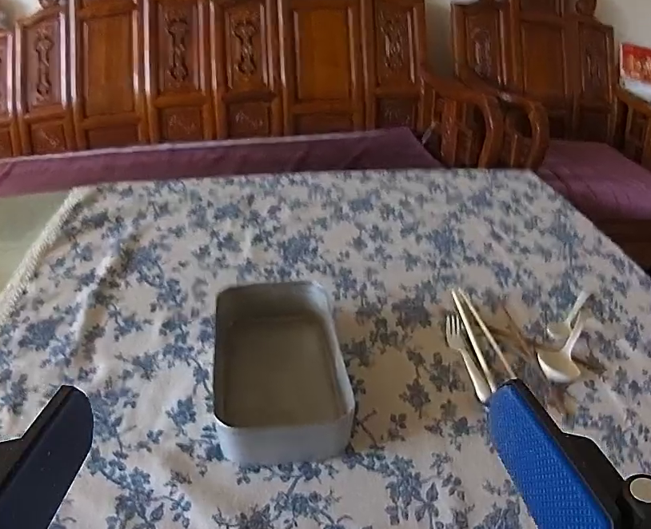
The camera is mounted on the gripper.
| the point at x=488, y=87 depth (from camera) | 54.2in |
| the point at x=333, y=414 depth (from camera) | 18.2in |
| the point at x=644, y=442 depth (from camera) | 16.2in |
| the point at x=332, y=67 depth (from camera) | 59.1in |
| the point at x=12, y=327 depth (from camera) | 21.2in |
| the point at x=510, y=366 depth (from camera) | 20.4in |
